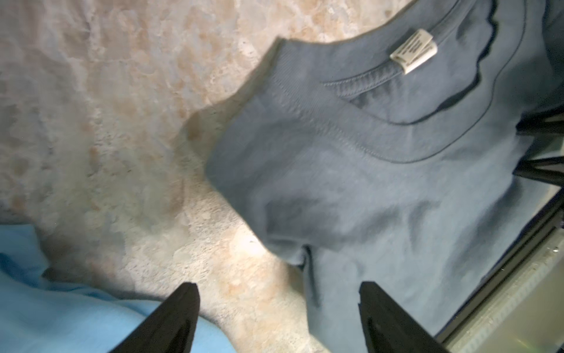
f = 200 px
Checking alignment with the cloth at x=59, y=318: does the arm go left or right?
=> left
